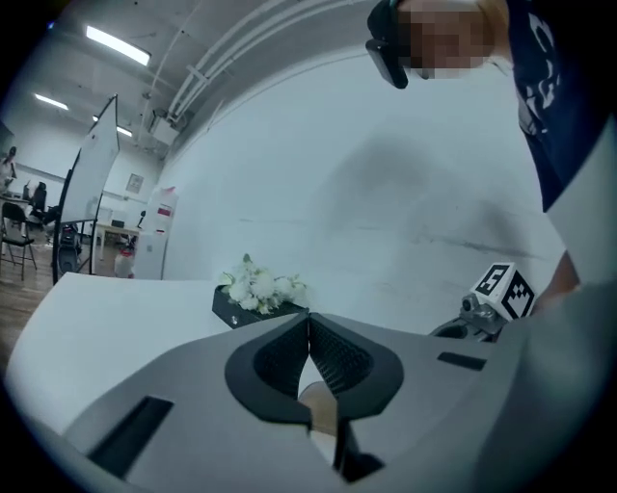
Estimate the distance from the camera to pixel column 373, row 227. -> It's about 0.341 m away.
Estimate the distance from the camera to pixel column 420, row 271. -> It's about 0.277 m away.
Estimate the distance from the camera to pixel column 175, row 203. -> It's about 1.189 m away.
Estimate the distance from the camera to pixel column 240, row 236. -> It's about 0.563 m away.
Estimate the distance from the camera to pixel column 433, row 219. -> It's about 0.276 m away.
Estimate the distance from the camera to pixel column 216, row 246. -> It's about 0.643 m away.
Please tell me the depth of pixel column 376, row 297 as seen from the camera. -> The camera is 0.314 m from pixel column 376, row 297.
